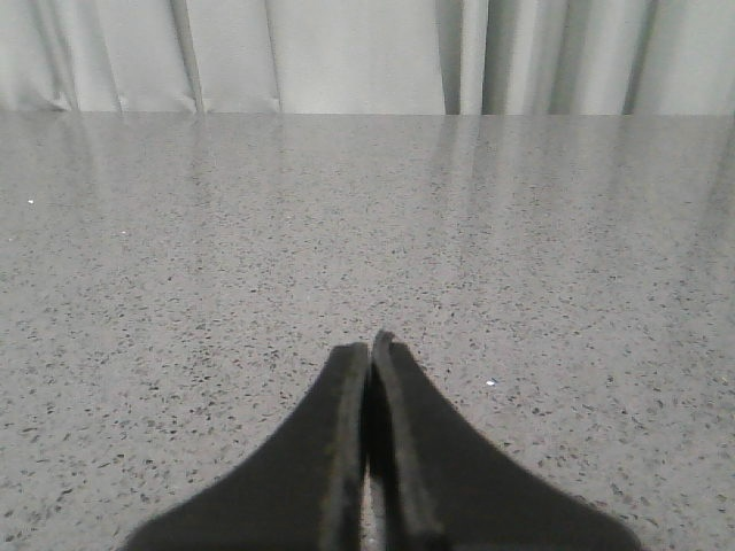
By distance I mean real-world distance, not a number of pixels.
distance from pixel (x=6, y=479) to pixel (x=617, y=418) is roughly two hundred twelve millimetres
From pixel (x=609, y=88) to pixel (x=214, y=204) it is four hundred ninety-eight millimetres.
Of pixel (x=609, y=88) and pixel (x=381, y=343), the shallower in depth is pixel (x=381, y=343).
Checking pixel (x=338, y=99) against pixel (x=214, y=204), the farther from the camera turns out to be pixel (x=338, y=99).
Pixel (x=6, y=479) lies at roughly one hundred eighty-three millimetres from the camera.
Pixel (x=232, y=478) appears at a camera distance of sixty-seven millimetres.
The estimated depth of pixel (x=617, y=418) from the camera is two hundred eleven millimetres.
